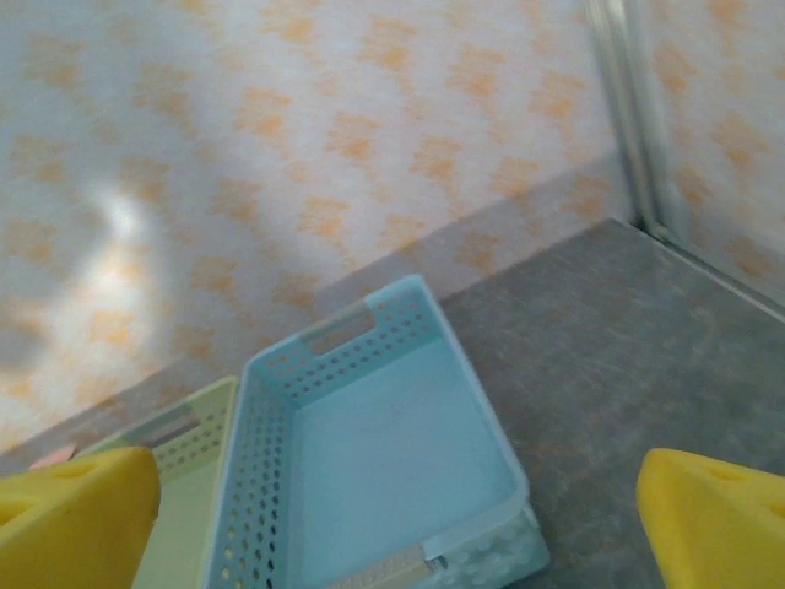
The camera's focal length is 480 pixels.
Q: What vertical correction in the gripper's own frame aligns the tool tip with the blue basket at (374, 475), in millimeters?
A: down 251
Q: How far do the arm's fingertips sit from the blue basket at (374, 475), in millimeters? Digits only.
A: 342
